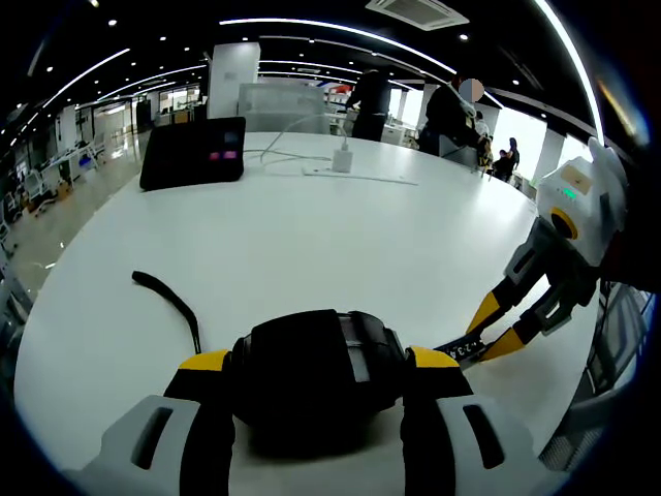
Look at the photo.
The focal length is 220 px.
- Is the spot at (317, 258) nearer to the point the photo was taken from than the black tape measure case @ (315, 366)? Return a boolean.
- False
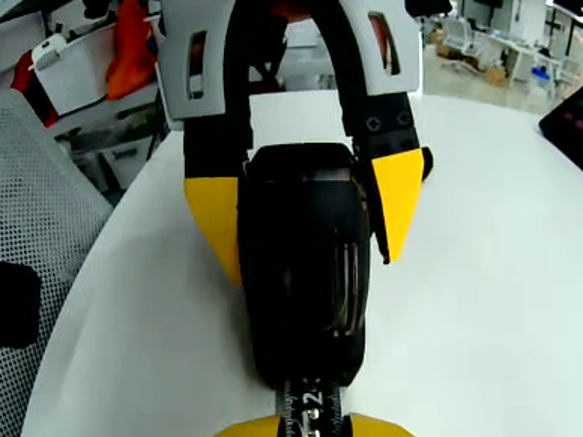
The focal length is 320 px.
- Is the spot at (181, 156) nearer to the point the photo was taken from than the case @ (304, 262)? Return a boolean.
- False
